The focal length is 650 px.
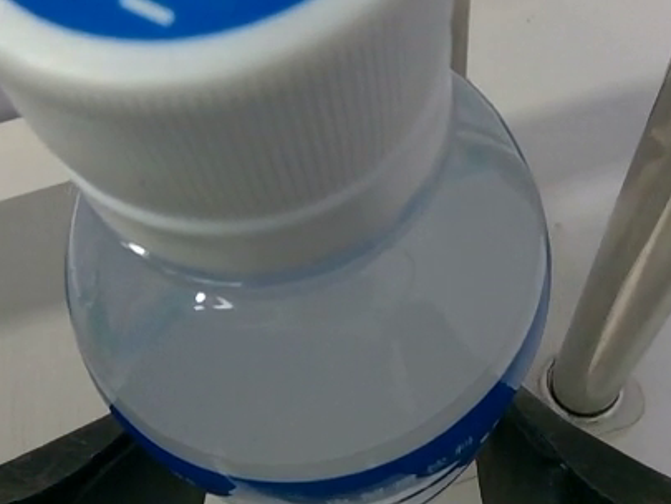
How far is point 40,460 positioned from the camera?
90 mm

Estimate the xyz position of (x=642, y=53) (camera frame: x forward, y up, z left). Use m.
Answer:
(0.418, 0.128, -0.198)

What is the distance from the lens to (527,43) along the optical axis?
1.424 ft

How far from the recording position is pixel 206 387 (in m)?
0.08

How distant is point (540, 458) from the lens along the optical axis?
0.284ft

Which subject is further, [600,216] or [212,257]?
[600,216]

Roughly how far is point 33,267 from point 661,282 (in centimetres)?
25.8

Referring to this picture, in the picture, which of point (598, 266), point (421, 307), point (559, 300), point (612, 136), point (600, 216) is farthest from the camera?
point (612, 136)

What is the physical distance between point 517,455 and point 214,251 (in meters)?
0.06

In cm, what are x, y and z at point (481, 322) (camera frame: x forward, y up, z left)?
(8.0, -0.9, -1.8)

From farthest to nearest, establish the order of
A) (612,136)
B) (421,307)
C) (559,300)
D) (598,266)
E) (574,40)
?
(574,40), (612,136), (559,300), (598,266), (421,307)

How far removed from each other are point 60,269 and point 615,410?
0.24 meters

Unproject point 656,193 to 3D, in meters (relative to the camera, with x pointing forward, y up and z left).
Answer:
(0.132, 0.012, -0.067)

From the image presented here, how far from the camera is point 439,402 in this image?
0.08m

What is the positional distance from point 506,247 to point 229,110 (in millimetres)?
47

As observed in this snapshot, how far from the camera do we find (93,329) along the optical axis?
83mm

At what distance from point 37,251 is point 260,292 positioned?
0.27 m

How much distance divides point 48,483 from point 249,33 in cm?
6.3

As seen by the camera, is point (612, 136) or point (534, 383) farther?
point (612, 136)

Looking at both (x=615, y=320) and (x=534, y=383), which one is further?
(x=534, y=383)

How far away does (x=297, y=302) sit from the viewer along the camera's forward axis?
7.1 centimetres

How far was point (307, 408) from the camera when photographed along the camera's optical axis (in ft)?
0.25

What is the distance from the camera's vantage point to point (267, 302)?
0.234 ft
